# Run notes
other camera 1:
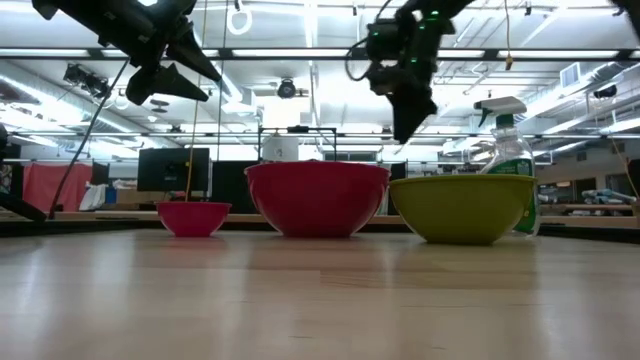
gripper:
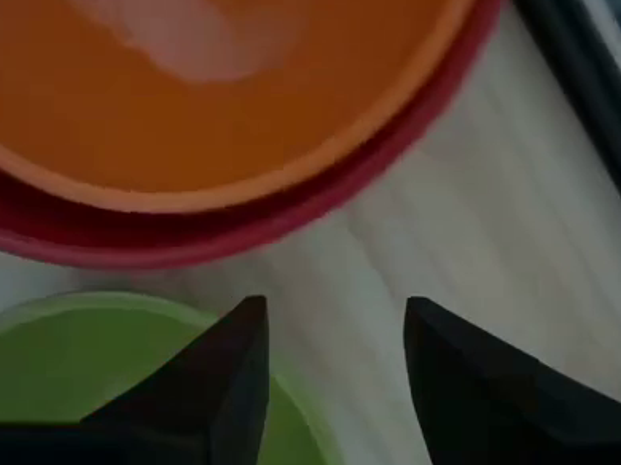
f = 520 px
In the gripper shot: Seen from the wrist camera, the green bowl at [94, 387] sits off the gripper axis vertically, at 12 cm down.
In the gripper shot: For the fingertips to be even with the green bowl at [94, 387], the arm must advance 13 cm.
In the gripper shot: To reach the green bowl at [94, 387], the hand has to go left.
